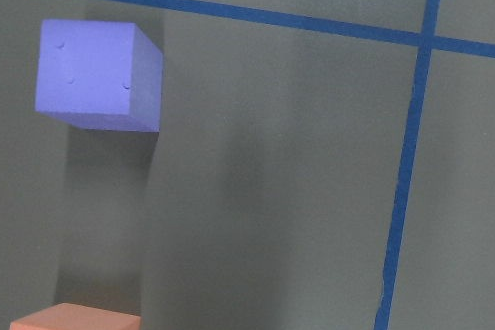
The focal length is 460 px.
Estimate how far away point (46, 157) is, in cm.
35.6
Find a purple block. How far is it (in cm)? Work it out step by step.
Position in the image: (99, 82)
Edge pixels: (38, 72), (161, 78)
Size in the image = sqrt((161 - 38)^2 + (78 - 72)^2) = 123 px
Physical size ≈ 8.2 cm
Depth = focal length * physical size / size in the image = 460 * 8.2 / 123 = 30.7 cm
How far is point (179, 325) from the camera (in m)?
0.349
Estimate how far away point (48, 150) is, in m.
0.356
